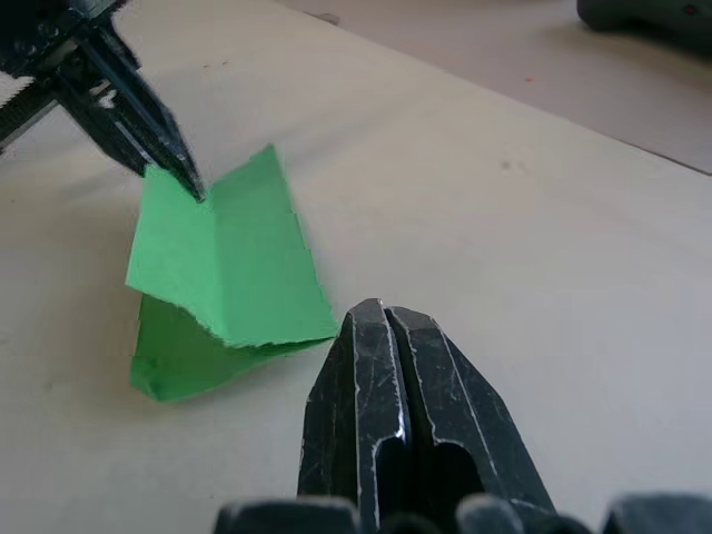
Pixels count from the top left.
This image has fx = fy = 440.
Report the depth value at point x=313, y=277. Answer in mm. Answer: about 174 mm
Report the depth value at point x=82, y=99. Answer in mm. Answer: about 181 mm
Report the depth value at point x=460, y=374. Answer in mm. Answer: about 69 mm
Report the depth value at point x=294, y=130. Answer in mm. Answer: about 247 mm
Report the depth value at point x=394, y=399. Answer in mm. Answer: about 64 mm
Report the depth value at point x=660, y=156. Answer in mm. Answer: about 218 mm
